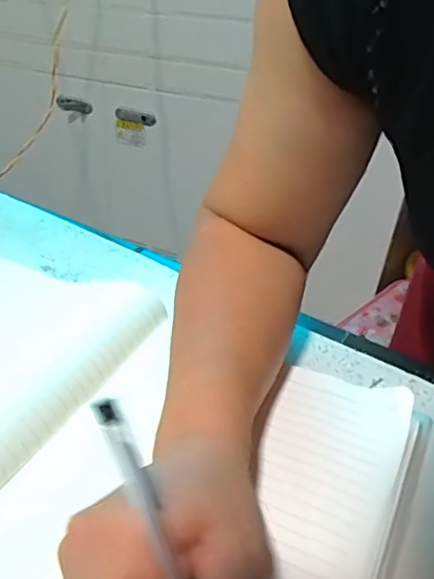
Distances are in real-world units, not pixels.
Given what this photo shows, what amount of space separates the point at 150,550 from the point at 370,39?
0.22 meters

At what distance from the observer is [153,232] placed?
1432 millimetres

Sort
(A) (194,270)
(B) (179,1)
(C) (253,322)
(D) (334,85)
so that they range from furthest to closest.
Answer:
1. (B) (179,1)
2. (A) (194,270)
3. (C) (253,322)
4. (D) (334,85)

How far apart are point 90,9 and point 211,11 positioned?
26.4 cm

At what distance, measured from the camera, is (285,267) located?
0.36 metres

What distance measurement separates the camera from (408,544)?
10.66 inches

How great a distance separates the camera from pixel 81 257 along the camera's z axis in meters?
0.49

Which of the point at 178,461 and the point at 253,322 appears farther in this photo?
the point at 253,322

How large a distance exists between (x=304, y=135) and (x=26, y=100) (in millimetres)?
1474

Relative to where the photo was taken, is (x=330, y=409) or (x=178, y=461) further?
(x=330, y=409)

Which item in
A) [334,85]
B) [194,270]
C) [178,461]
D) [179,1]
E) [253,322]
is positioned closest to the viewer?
[178,461]

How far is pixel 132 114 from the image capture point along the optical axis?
1.27 meters

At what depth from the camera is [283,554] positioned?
25.5 cm

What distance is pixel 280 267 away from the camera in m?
0.35

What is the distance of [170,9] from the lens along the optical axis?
1.11 metres

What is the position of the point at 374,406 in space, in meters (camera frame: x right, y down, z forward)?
(0.098, 0.076, 0.347)

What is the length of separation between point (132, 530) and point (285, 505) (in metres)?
0.13

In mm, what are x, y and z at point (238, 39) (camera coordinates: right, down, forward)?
(33, -474, 1085)

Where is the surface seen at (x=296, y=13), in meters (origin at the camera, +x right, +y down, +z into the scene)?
(0.034, -0.123, 0.258)

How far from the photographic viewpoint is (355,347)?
0.41 m

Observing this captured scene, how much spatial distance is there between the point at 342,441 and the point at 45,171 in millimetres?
1233

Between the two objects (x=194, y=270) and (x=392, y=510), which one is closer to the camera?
(x=392, y=510)

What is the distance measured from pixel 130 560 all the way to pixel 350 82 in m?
0.23
